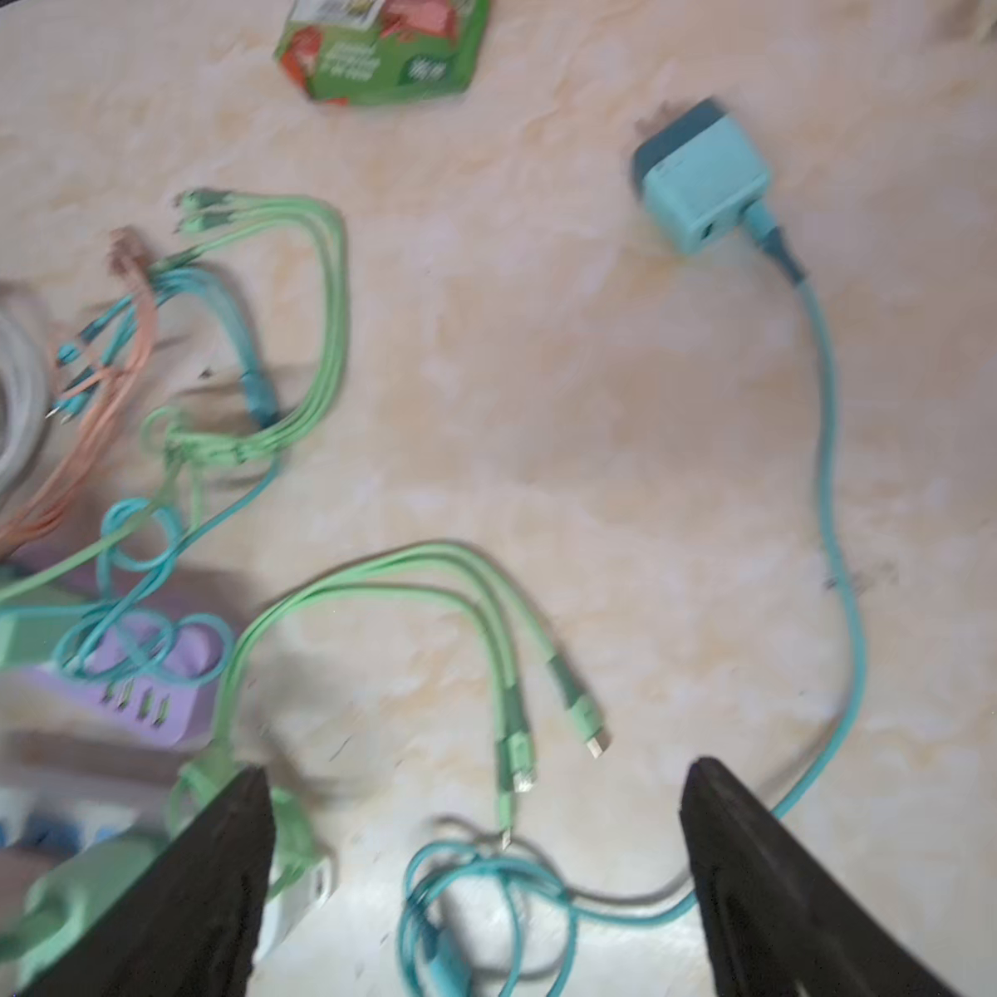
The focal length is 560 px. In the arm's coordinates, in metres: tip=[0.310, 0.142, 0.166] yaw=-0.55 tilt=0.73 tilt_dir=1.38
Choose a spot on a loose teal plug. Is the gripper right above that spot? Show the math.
Loose teal plug: pixel (704, 185)
Spot straight below the gripper: (577, 675)
Gap right in the picture ≈ 0.063 m
Gap up in the picture ≈ 0.186 m
Picture right, in the arm's axes = (cos(yaw), sin(yaw)) = (cos(-0.55), sin(-0.55)) = (0.853, -0.523)
Picture up, in the arm's axes = (-sin(yaw), cos(yaw)) = (0.523, 0.853)
Move = gap right · picture right + gap up · picture up = 0.063 · (0.853, -0.523) + 0.186 · (0.523, 0.853) = (0.151, 0.126) m
New position = tip + move = (0.310, 0.142) + (0.151, 0.126) = (0.461, 0.268) m
Length of the move = √(0.151² + 0.126²) = 0.197 m
Lined up (within 0.02 m)? 0.197 ≥ 0.02, so no
